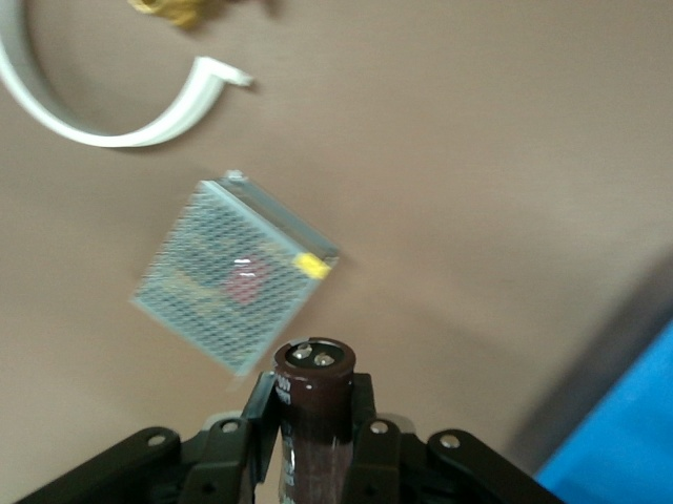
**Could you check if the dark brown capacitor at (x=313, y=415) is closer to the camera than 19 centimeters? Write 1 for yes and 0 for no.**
1

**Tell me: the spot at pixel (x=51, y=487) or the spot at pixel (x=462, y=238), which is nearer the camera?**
Closer: the spot at pixel (x=51, y=487)

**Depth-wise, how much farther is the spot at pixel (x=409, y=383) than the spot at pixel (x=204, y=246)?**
Looks like 4.8 centimeters.

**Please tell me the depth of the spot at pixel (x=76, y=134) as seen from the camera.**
Approximately 28.5 centimeters.

